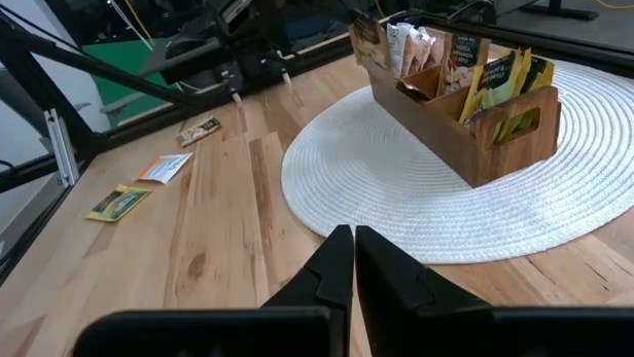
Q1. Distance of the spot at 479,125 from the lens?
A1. 24.6cm

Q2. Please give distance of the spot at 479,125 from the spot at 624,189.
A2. 11.0cm

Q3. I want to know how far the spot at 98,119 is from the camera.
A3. 204.7cm

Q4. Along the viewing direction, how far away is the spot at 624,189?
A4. 23.2cm

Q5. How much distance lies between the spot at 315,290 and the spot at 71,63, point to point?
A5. 70.9cm

